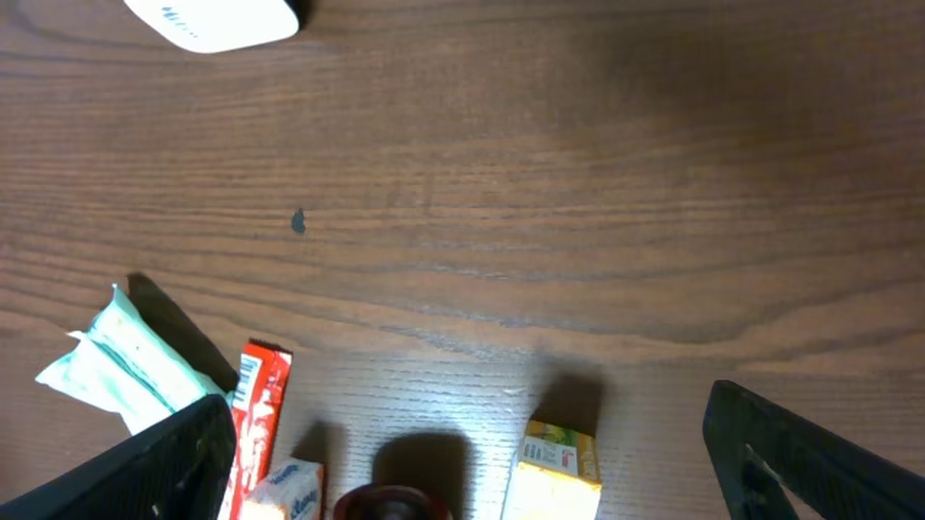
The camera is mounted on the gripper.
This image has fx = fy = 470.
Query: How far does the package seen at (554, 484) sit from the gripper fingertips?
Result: Approximately 139 millimetres.
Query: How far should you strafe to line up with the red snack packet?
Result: 124 millimetres to the left.
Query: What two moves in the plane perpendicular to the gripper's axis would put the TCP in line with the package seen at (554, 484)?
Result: 43 millimetres to the right / 108 millimetres down.
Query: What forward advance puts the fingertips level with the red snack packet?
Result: Approximately 171 millimetres.
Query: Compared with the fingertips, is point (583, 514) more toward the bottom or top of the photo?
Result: Bottom.
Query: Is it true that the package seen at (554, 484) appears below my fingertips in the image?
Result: Yes.
